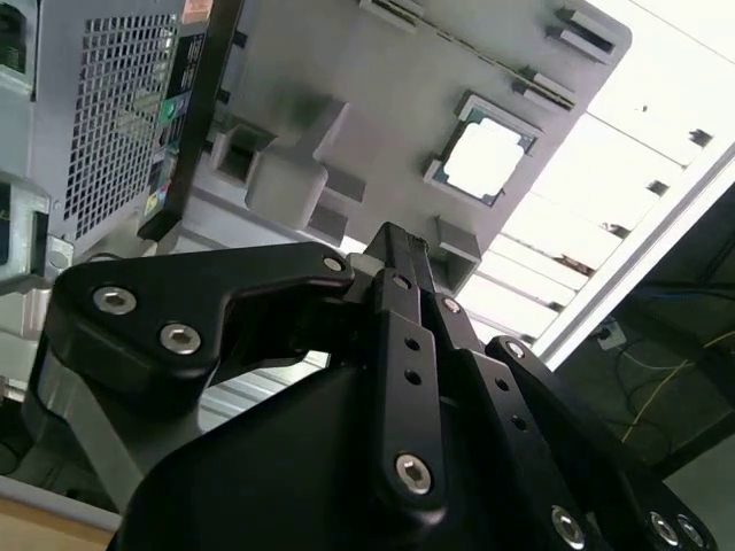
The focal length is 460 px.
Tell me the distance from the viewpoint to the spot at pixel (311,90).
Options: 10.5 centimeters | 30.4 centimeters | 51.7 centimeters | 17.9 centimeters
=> 30.4 centimeters
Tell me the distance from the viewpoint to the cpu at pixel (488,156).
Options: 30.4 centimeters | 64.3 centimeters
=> 30.4 centimeters
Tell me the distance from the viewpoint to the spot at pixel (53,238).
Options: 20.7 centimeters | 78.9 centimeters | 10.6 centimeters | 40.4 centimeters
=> 20.7 centimeters
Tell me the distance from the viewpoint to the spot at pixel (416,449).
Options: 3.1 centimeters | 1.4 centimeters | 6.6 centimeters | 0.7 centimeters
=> 6.6 centimeters
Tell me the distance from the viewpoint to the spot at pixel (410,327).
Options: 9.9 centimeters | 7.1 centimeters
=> 9.9 centimeters
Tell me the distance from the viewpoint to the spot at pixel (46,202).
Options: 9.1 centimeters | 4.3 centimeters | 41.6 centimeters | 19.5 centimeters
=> 19.5 centimeters
